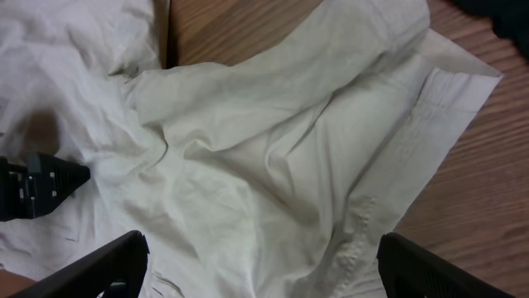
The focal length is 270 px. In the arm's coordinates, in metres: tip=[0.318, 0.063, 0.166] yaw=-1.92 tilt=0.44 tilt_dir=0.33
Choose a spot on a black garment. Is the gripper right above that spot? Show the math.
Black garment: at (515, 21)
Going straight down, the gripper lands at: (313, 168)
Error right in the picture ≈ 0.148 m
Error up in the picture ≈ 0.121 m
Picture right, in the arm's axes = (cos(yaw), sin(yaw)) = (cos(-1.92), sin(-1.92)) = (-0.342, -0.940)
Picture up, in the arm's axes = (-sin(yaw), cos(yaw)) = (0.940, -0.342)
Move = error right × picture right + error up × picture up = 0.148 × (-0.342, -0.940) + 0.121 × (0.940, -0.342) = (0.063, -0.181) m
Goal = tip + move = (0.318, 0.063) + (0.063, -0.181) = (0.381, -0.118) m
Distance to move = √(0.063² + (-0.181)²) = 0.192 m
Lined up (within 0.02 m)? 0.192 ≥ 0.02, so no
